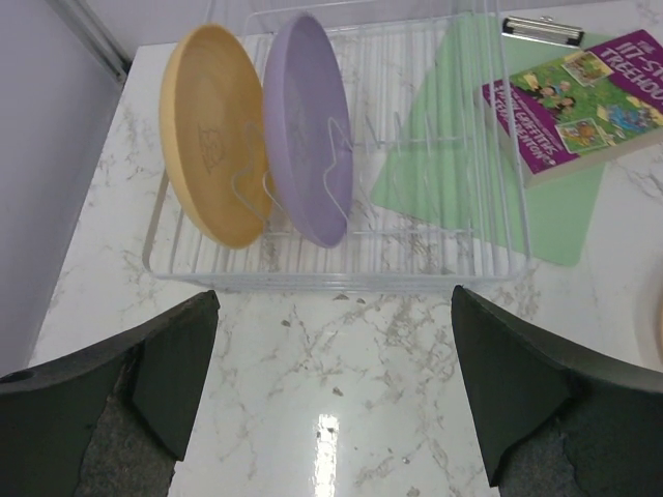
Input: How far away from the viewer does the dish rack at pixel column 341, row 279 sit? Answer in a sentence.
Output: In this image, the depth of the dish rack at pixel column 341, row 279 is roughly 16.5 inches.
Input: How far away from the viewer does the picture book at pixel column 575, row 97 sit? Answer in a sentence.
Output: In this image, the depth of the picture book at pixel column 575, row 97 is roughly 16.9 inches.
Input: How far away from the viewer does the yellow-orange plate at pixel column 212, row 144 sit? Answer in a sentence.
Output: In this image, the depth of the yellow-orange plate at pixel column 212, row 144 is roughly 14.7 inches.
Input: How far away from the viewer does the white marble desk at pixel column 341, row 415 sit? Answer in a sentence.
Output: In this image, the depth of the white marble desk at pixel column 341, row 415 is roughly 14.6 inches.
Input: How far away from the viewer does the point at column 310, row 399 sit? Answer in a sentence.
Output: In this image, the depth of the point at column 310, row 399 is roughly 15.0 inches.
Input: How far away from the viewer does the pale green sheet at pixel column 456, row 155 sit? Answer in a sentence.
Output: In this image, the depth of the pale green sheet at pixel column 456, row 155 is roughly 17.9 inches.
